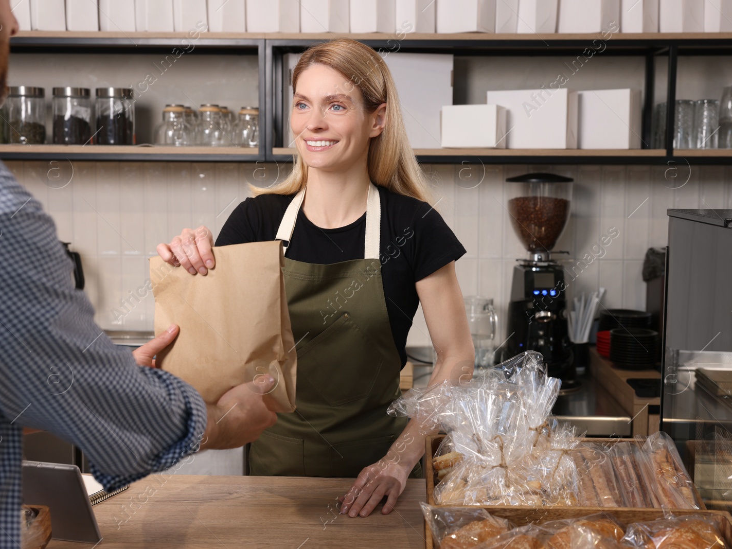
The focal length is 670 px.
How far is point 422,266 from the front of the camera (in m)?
1.46

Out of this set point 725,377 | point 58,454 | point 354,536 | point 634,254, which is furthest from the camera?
point 634,254

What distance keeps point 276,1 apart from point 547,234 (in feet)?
4.16

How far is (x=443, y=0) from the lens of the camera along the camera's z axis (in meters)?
2.30

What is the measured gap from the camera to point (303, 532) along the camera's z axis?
101 cm

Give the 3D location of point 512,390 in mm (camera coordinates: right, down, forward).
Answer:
(216, 171, 997)

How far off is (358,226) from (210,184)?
130 cm

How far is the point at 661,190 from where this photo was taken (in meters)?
2.61

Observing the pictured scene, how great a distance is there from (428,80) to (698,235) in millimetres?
1608

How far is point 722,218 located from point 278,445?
1059 millimetres

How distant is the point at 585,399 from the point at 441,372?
1.07 metres

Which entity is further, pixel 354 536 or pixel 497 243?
pixel 497 243

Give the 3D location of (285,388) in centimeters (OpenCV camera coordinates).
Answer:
(-12, 16, 97)

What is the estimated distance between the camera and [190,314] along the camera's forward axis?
95 centimetres

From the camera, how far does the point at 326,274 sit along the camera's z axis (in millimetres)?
1481

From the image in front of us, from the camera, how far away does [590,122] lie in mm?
2357

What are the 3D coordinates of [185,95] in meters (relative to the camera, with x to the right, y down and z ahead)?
(-0.70, -0.69, 2.60)

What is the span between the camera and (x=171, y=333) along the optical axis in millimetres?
948

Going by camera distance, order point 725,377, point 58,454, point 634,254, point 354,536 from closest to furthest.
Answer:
point 725,377 → point 354,536 → point 58,454 → point 634,254

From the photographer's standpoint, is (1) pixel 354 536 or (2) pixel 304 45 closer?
(1) pixel 354 536

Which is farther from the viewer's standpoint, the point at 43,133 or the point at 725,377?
the point at 43,133

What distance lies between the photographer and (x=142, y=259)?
8.81 feet

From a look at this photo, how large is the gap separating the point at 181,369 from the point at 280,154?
1471 mm
